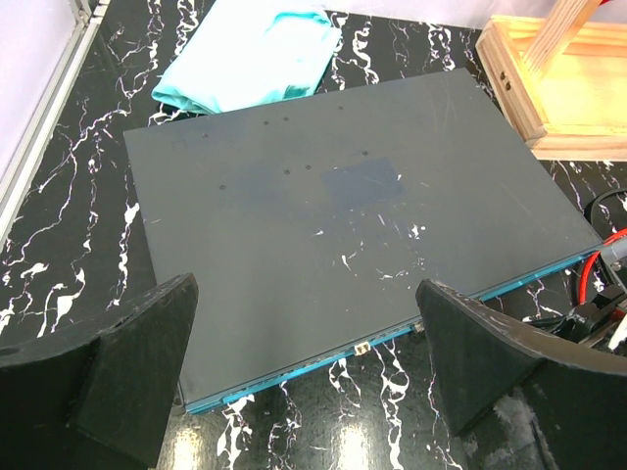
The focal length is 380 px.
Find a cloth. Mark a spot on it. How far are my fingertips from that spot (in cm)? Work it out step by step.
Where the fingertips would meet: pixel (309, 288), depth ≈ 14.9 cm
Cloth: pixel (256, 53), depth ≈ 50.9 cm
Forward = object depth - fingertip depth = 50.9 - 14.9 = 36.0 cm
Right of the fingertips ≈ -7.7 cm
Down from the fingertips ≈ -26.8 cm
Total distance = sqrt(forward^2 + right^2 + down^2) = sqrt(36.0^2 + (-7.7)^2 + (-26.8)^2) = 45.5 cm
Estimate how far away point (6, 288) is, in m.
0.349
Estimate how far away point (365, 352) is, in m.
0.333
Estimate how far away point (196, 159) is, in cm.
39.0
